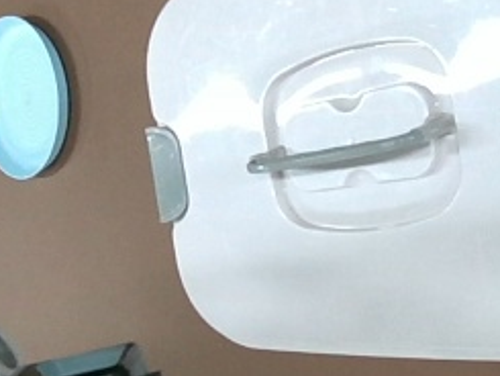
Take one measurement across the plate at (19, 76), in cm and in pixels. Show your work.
Physical size ≈ 18.2 cm
Edges: (22, 19), (22, 178)
Size in the image = 178 - 19 = 159 px
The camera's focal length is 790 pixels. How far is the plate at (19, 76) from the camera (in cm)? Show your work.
Depth = focal length · physical size / size in the image = 790 · 18.2 / 159 = 90.4 cm
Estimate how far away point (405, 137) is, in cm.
38.5
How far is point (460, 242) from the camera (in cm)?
39.4
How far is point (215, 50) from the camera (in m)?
0.486
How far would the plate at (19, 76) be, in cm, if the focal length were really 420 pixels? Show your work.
Depth = focal length · physical size / size in the image = 420 · 18.2 / 159 = 48.1 cm
